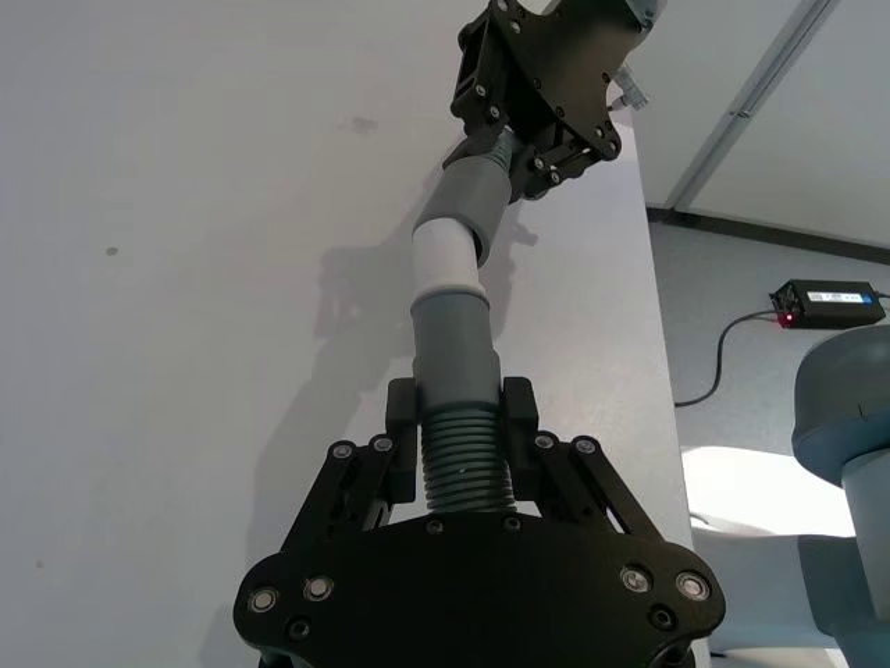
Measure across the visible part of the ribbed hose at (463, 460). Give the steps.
Actual size ≈ 2.3 cm
Edge pixels: (423, 465), (501, 456)
Size in the image = √((501 - 423)² + (465 - 456)²) = 79 px
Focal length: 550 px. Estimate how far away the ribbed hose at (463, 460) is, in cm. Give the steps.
Depth = focal length · actual size / size in the image = 550 · 2.3 / 79 = 16.0 cm
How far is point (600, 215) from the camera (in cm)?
38.7
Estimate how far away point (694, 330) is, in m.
1.380
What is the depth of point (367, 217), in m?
0.357
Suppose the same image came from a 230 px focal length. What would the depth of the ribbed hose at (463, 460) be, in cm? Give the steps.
Depth = focal length · actual size / size in the image = 230 · 2.3 / 79 = 6.7 cm
